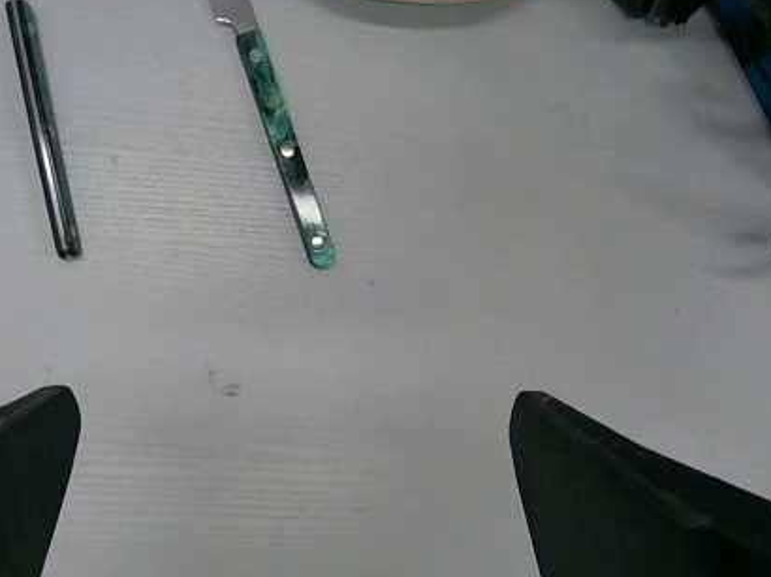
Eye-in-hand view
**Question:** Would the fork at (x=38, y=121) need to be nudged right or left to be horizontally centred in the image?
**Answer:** right

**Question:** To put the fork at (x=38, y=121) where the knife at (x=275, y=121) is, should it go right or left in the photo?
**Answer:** right

